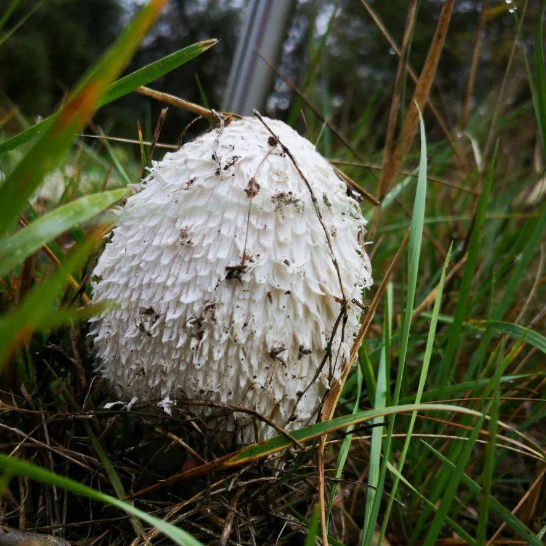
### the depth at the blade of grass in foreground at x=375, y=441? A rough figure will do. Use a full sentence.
Relative to the camera, the blade of grass in foreground at x=375, y=441 sits at a depth of 0.19 metres.

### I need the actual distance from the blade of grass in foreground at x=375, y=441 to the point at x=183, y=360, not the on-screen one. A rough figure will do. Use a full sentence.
Going straight from the blade of grass in foreground at x=375, y=441 to the point at x=183, y=360 covers 0.06 metres.

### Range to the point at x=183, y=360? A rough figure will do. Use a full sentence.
In this image, the depth of the point at x=183, y=360 is roughly 0.20 metres.

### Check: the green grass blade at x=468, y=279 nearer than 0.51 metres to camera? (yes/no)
Yes.

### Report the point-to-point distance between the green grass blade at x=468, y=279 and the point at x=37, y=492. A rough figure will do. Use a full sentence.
The 3D distance between the green grass blade at x=468, y=279 and the point at x=37, y=492 comes to 0.14 metres.

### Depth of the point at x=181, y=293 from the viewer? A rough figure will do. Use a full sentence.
From where the picture was taken, the point at x=181, y=293 is about 0.19 metres away.

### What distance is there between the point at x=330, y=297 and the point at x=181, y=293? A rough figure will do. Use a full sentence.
The 3D distance between the point at x=330, y=297 and the point at x=181, y=293 comes to 0.04 metres.

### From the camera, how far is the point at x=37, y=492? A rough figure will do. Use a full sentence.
Seen from the camera, the point at x=37, y=492 lies at a depth of 0.21 metres.

